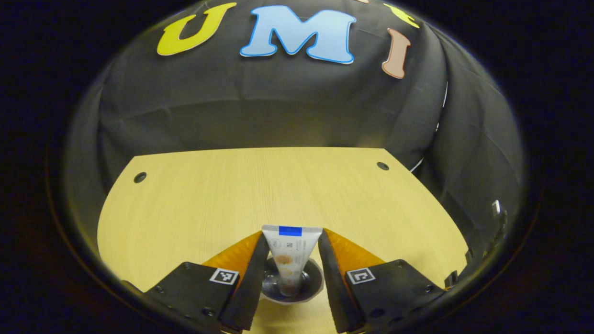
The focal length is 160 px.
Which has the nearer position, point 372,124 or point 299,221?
point 299,221

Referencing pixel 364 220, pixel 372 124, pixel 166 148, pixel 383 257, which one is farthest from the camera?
pixel 372 124

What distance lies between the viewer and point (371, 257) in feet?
0.267

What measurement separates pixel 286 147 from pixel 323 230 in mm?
475

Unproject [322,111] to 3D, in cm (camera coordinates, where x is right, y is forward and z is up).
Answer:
(8.8, 49.5, 22.0)

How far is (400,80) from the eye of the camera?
0.444 meters

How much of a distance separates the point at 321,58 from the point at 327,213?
514 mm

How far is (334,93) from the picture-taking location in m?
0.458

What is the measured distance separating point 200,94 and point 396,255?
69.9 cm

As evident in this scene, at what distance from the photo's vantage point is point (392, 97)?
493 mm

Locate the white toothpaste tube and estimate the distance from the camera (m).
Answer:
[289, 255], 0.124 m

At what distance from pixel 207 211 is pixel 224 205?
4.4cm

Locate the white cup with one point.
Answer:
(315, 286)

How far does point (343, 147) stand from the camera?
643 millimetres

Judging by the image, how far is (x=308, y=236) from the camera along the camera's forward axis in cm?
11.9

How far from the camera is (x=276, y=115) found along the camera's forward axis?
0.471 m

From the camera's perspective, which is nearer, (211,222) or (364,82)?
(211,222)

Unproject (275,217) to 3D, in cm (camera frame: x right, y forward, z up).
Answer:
(-4.5, 30.3, -12.0)

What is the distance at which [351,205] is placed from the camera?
35.3 centimetres
